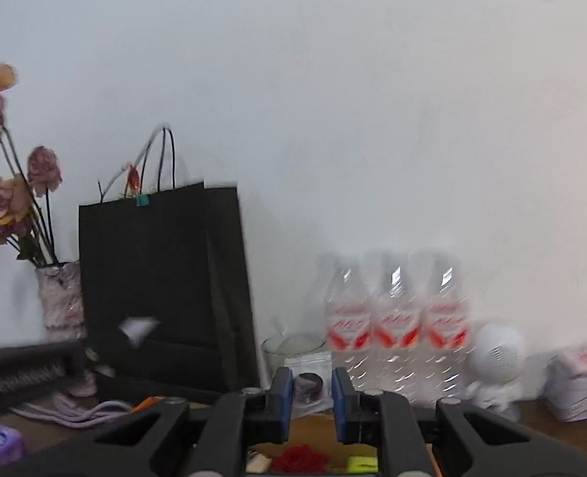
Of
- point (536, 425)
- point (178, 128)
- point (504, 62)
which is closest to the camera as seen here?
point (536, 425)

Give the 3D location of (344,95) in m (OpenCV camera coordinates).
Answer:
(0.068, -0.201, 0.465)

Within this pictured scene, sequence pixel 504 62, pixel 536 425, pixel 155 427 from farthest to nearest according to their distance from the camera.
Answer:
pixel 504 62
pixel 536 425
pixel 155 427

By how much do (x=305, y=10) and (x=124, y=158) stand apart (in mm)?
388

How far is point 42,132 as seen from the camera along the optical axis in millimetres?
646

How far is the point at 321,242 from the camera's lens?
0.488 metres

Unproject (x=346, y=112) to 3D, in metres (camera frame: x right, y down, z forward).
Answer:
(0.070, -0.175, 0.466)

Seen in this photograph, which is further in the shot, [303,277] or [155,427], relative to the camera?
[303,277]

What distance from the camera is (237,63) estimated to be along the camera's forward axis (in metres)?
0.505

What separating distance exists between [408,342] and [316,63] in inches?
15.80

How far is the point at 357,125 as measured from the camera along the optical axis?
0.463 meters

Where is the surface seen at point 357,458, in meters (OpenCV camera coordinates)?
(0.065, 0.226, 0.314)

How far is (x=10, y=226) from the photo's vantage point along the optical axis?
0.420 metres

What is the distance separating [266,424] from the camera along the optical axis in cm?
8.5

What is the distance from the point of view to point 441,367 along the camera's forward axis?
0.402 m

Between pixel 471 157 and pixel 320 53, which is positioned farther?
pixel 320 53

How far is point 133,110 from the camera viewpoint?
22.26 inches

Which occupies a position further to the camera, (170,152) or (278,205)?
(170,152)

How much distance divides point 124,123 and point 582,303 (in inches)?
31.49

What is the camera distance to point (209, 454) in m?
0.059

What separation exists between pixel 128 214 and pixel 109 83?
1.069 feet

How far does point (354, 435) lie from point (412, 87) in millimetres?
461

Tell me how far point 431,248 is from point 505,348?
0.534ft
